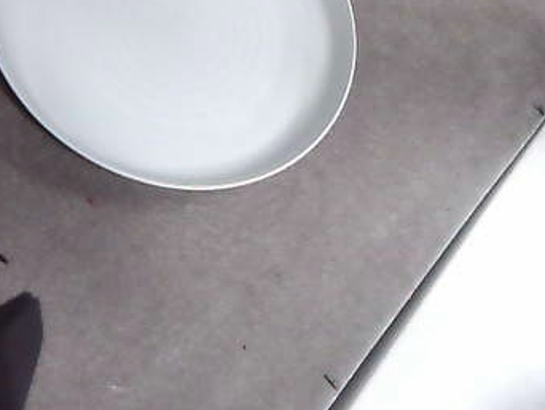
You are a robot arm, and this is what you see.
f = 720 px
### Along the gripper's forward direction, how far do the fingertips have left to the grey plate seen at x=169, y=15?
~266 millimetres

### To get my fingers lined up with the grey plate seen at x=169, y=15, which way and how far do I move sideways?
72 millimetres left

